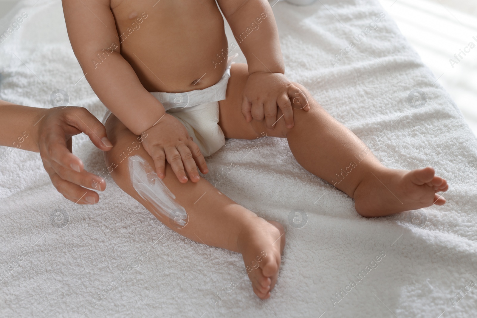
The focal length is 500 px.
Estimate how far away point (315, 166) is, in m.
0.574
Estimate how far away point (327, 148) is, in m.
0.558
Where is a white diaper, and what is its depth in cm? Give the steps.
Location: (198, 112)
Endpoints: (104, 114), (218, 112)
Span in the image = √((218 − 104)² + (114 − 112)²) = 114 px
Actual span ≈ 14.5 cm
Distance = focal length × actual span ÷ span in the image = 500 × 14.5 ÷ 114 = 63.6 cm
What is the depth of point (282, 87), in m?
0.589
